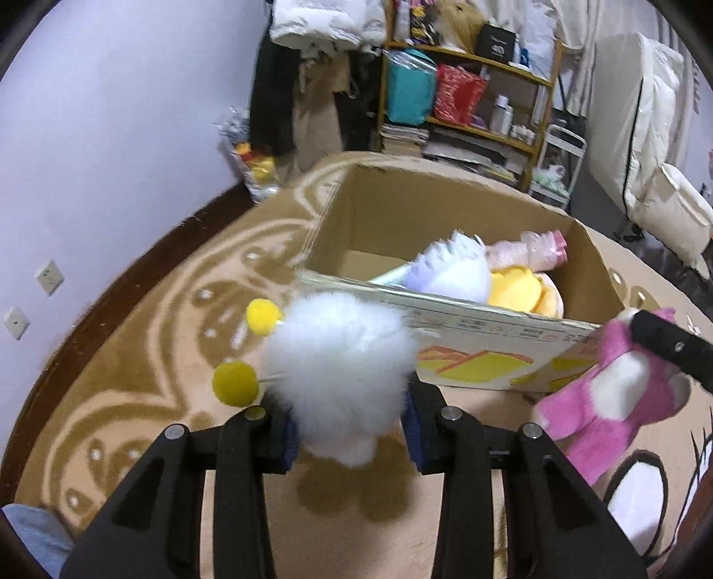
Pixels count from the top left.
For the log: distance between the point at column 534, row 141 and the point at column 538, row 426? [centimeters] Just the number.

124.3

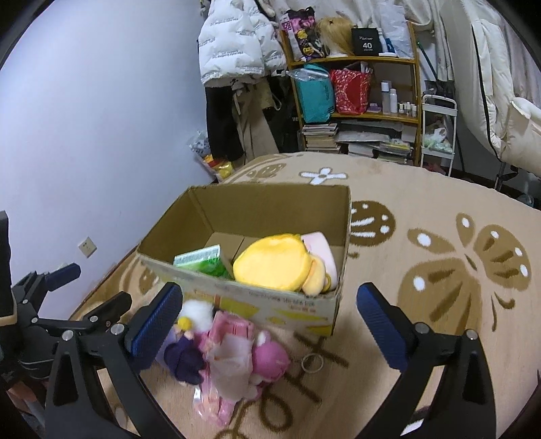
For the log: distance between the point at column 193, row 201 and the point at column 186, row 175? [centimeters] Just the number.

102.9

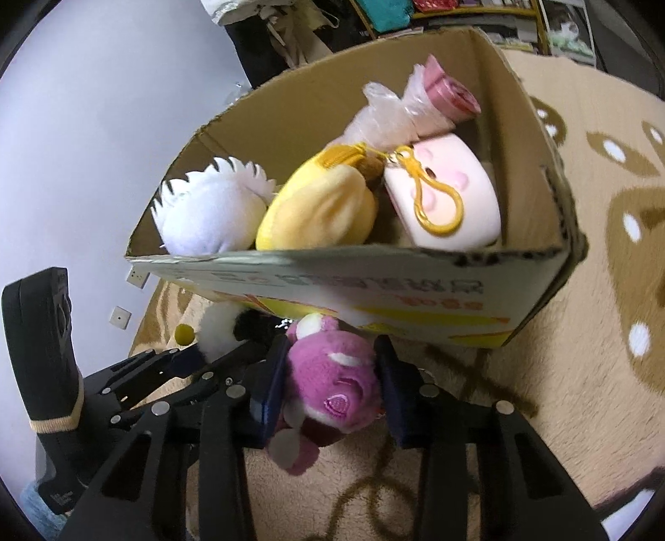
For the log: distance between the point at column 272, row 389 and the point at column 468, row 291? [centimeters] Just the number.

6.5

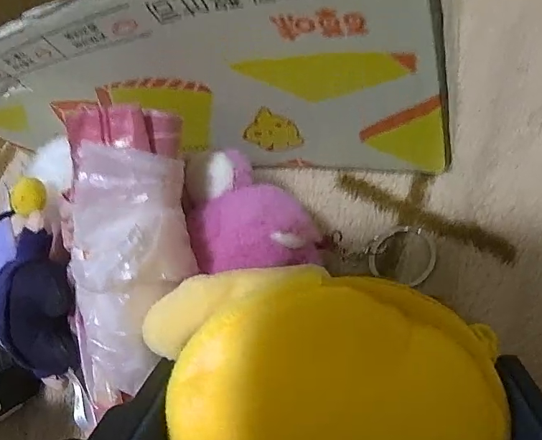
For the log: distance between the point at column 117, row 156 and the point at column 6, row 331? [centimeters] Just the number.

8.1

